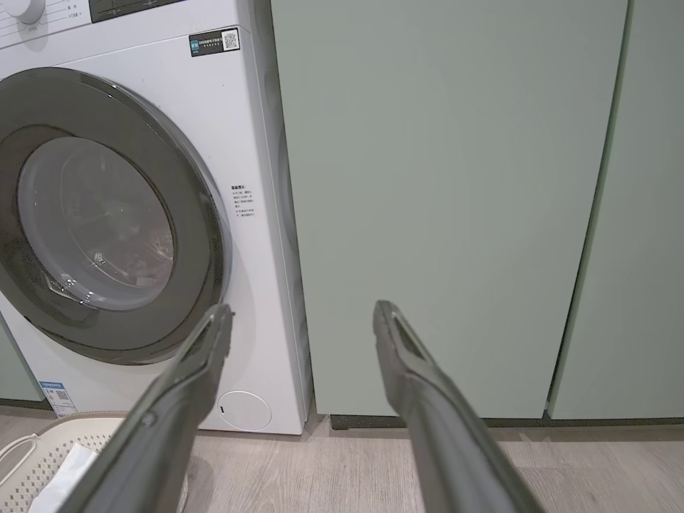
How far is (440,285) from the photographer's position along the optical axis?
0.570 metres

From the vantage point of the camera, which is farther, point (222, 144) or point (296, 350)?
point (296, 350)

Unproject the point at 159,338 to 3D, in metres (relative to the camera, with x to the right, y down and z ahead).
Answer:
(-0.324, 0.146, 0.585)

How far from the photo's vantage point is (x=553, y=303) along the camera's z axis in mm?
578

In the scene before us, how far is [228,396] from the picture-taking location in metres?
0.678

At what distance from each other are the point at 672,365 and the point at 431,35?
0.654 meters

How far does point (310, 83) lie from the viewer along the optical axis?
1.508ft

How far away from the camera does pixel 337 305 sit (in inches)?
23.20

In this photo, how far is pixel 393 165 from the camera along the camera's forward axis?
0.500 m

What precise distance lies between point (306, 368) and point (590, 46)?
26.52 inches

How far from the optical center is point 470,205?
0.521 metres

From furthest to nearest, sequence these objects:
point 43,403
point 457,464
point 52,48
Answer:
point 43,403 > point 52,48 > point 457,464

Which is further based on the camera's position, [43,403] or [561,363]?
[43,403]

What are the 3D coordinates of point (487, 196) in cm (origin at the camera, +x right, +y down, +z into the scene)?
(20.4, -8.4, 51.6)

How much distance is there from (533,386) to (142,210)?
73.7 centimetres

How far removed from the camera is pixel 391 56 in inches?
17.68

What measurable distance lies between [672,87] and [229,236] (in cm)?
62.3

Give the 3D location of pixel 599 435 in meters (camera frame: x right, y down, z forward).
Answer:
(0.505, 0.353, 0.726)

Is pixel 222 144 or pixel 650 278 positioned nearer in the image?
pixel 222 144

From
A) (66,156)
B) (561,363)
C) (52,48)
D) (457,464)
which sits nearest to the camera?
(457,464)

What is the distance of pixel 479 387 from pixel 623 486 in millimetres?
286

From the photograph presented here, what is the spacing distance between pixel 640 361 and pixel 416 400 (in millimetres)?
730

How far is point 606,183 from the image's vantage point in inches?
20.03
